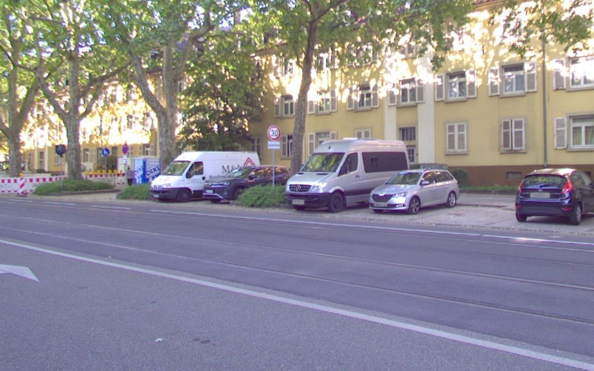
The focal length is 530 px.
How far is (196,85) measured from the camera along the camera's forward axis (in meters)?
39.9

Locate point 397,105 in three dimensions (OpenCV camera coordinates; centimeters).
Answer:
(622, -478, 3196)

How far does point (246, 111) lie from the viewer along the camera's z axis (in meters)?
38.8

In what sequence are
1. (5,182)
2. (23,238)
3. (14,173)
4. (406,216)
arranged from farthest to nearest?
1. (14,173)
2. (5,182)
3. (406,216)
4. (23,238)

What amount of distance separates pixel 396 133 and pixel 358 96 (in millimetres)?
4186

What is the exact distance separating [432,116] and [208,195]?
14.4m

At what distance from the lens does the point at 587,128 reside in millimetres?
24882

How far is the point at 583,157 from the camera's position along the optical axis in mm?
24570

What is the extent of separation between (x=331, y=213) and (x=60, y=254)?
10.1 meters

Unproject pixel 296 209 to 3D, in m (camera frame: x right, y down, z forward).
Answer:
(0.03, 0.83, 19.39)

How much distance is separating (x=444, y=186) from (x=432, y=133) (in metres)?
12.4

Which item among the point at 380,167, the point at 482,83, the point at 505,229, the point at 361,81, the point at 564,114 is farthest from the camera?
the point at 361,81

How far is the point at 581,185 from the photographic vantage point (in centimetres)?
1370

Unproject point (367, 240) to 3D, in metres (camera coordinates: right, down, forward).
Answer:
(1.42, 1.06, 10.53)

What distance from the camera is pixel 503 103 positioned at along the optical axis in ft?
89.7

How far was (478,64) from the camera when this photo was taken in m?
28.2

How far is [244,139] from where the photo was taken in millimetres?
40303

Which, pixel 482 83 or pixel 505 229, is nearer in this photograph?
pixel 505 229

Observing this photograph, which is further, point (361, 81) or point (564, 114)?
point (361, 81)

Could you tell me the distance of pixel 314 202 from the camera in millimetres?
17994

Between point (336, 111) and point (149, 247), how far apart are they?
26.6 m

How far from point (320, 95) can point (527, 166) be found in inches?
614

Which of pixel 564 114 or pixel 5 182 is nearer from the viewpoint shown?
pixel 564 114
